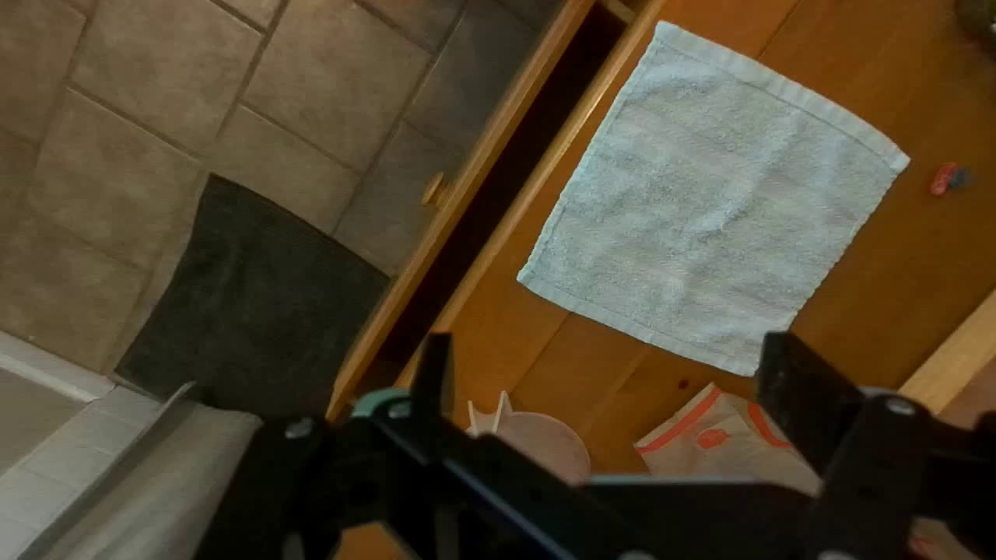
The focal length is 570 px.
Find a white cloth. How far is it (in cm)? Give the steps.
Pixel: (727, 185)
Opposite edges: (642, 340), (790, 80)
Size in pixels = √((790 - 642)² + (340 - 80)²) = 299 px
Physical size ≈ 22.9 cm
Distance = focal length · physical size / size in pixels = 570 · 22.9 / 299 = 43.7 cm
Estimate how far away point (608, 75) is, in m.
0.42
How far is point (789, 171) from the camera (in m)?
0.45
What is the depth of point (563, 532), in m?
0.07
